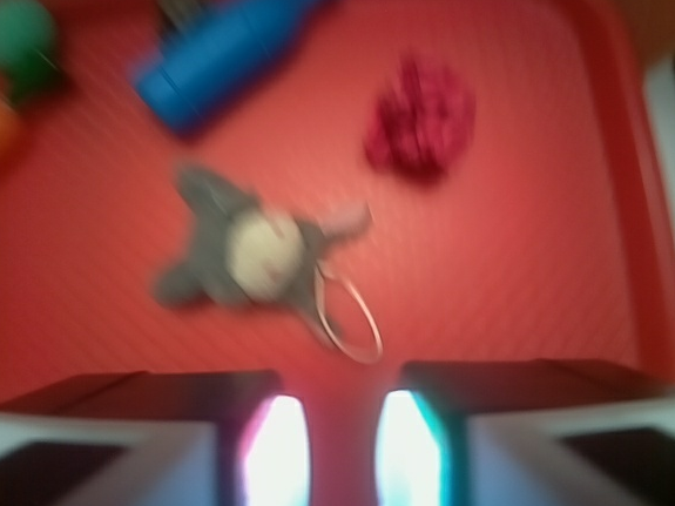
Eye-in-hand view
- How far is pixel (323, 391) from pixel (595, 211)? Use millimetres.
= 151
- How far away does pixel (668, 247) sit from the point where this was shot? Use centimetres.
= 16.0
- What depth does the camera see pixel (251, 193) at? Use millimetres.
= 145
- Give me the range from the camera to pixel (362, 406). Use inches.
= 6.6
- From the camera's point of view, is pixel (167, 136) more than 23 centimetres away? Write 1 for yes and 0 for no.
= 0
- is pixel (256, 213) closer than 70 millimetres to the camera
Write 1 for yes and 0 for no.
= 0
